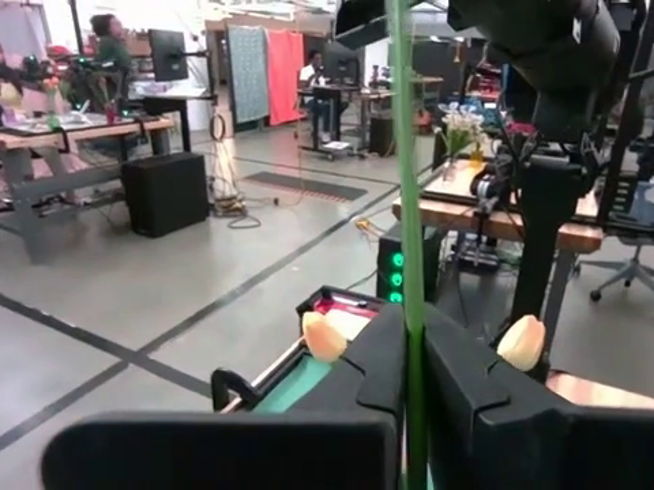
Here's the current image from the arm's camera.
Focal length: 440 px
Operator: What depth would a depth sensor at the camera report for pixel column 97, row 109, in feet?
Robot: Around 11.9ft
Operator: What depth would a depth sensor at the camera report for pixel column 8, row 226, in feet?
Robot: Around 10.5ft
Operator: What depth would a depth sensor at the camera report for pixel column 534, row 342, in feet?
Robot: Around 1.2ft
